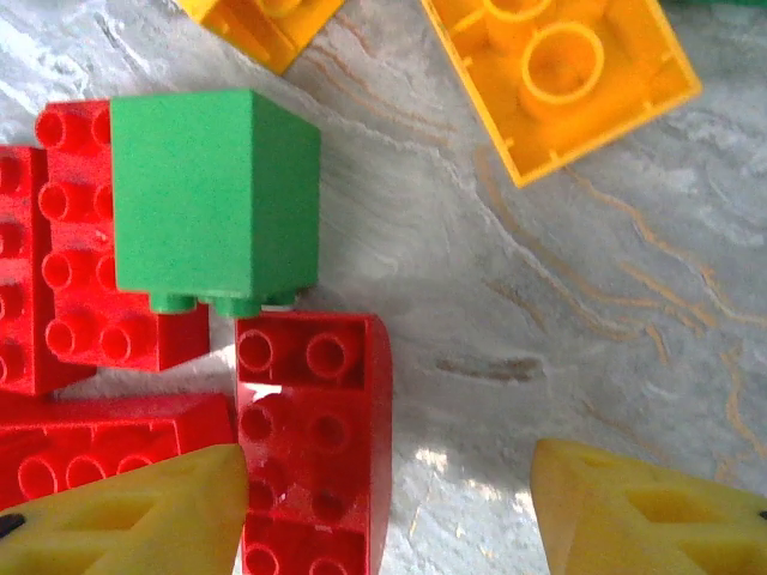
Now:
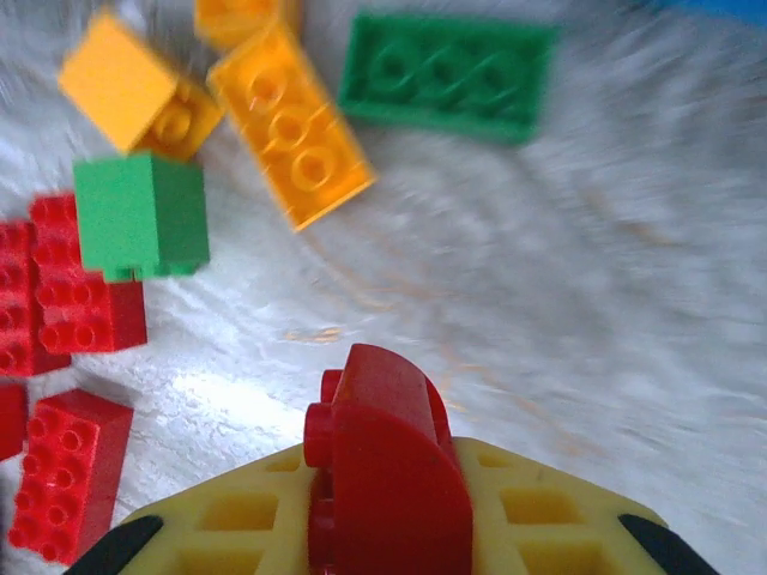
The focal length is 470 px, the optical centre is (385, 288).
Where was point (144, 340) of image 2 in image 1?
[205, 350]
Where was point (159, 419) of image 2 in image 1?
hidden
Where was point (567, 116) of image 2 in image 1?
out of view
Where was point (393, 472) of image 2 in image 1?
moved
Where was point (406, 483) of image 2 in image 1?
moved
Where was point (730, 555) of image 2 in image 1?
out of view
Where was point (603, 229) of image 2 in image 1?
out of view
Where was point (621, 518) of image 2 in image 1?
on the gripper
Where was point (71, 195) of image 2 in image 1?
[101, 107]
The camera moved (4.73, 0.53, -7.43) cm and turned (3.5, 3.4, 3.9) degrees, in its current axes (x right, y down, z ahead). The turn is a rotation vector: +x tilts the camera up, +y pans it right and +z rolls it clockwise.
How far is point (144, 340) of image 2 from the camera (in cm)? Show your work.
Match in image 1: (205, 350)
Lens distortion: small
Corrected for the turn = (205, 350) rotated by (-3.5, -3.4, -3.9) degrees = (176, 395)
Shift in y = 395 - 340 = 55 px
Pixels from centre = 395 - 288 = 107 px
Depth = (focal length * move down - pixels from centre * move ahead) / shift = (470 * 0.53 - 107 * (-7.43)) / 55 = (249.1 - (-795.01)) / 55 = 1044.11 / 55 = 19.0 cm
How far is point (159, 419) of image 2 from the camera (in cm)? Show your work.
Match in image 1: hidden, so can't triangulate
Estimated depth ~ 19.9 cm
